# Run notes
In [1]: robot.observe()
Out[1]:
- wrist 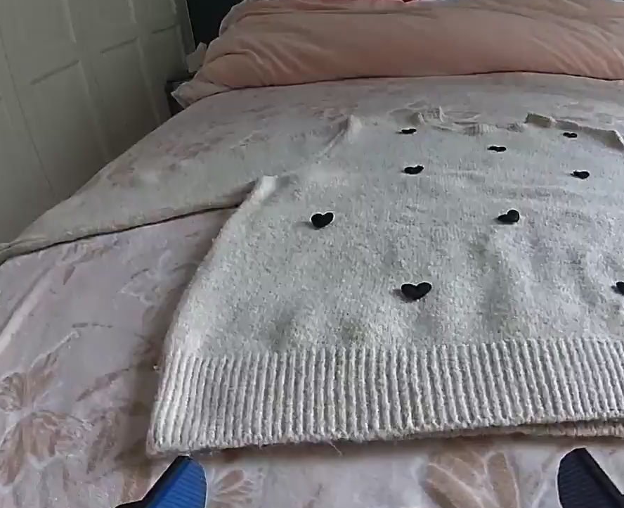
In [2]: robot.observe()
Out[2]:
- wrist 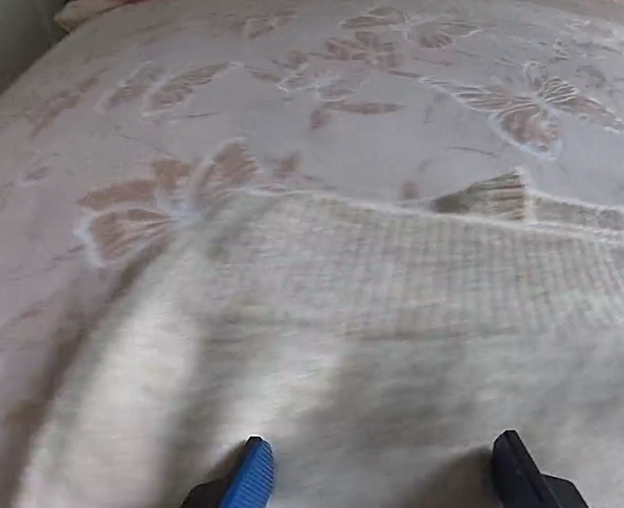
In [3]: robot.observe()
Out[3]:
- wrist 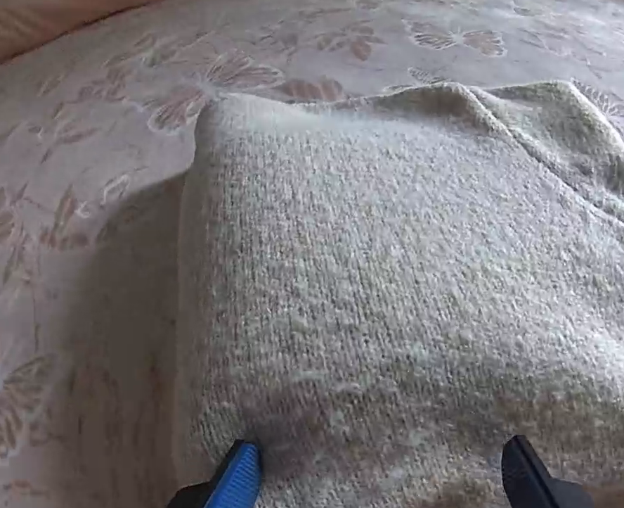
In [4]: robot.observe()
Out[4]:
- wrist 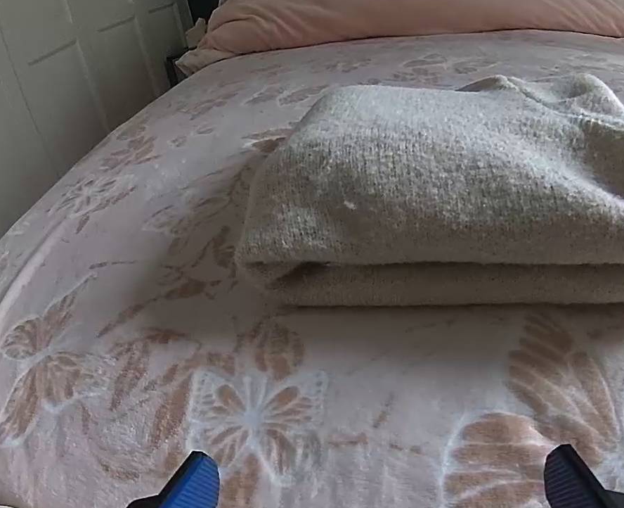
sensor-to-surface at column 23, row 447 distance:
18 cm
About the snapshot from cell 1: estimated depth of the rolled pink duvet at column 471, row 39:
95 cm
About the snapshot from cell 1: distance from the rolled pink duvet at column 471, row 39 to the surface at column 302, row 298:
96 cm
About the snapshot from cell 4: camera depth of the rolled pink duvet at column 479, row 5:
85 cm
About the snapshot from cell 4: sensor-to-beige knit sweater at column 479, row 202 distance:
16 cm
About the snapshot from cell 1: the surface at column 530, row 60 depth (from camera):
95 cm
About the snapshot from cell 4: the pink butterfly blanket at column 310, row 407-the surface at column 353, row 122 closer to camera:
the pink butterfly blanket at column 310, row 407
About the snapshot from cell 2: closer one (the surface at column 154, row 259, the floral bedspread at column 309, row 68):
the surface at column 154, row 259
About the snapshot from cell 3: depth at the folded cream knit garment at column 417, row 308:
14 cm
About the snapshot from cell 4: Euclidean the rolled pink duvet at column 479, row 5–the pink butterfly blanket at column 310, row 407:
102 cm
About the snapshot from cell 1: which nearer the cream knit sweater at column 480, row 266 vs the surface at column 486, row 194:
the cream knit sweater at column 480, row 266
